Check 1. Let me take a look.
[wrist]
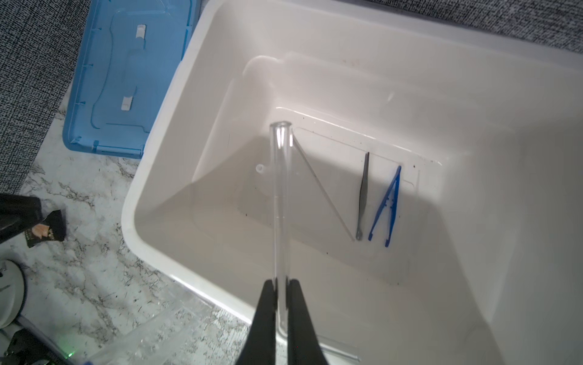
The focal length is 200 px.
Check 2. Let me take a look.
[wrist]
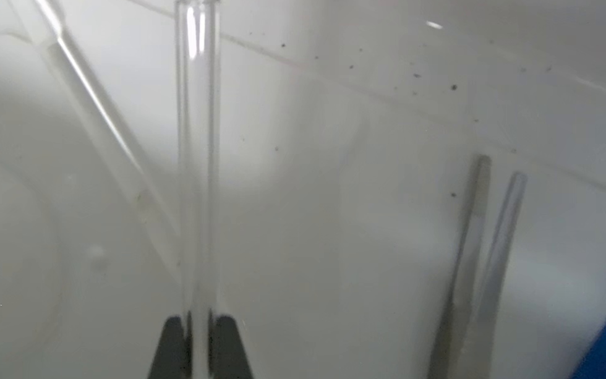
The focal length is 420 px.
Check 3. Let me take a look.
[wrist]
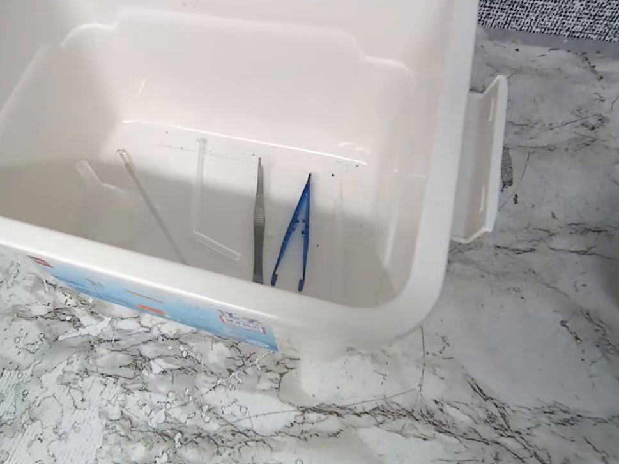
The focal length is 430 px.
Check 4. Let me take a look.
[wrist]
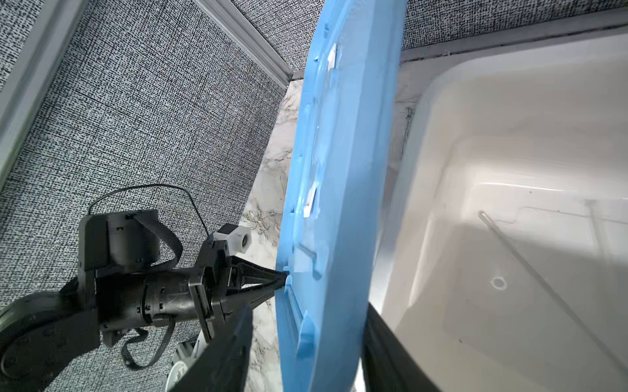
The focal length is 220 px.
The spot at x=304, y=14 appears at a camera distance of 443 millimetres.
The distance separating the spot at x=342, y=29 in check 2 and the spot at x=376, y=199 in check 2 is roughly 45 millimetres.
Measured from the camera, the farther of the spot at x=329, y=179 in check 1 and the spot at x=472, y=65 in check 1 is the spot at x=329, y=179 in check 1.
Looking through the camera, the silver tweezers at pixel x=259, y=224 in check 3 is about 389 millimetres away.
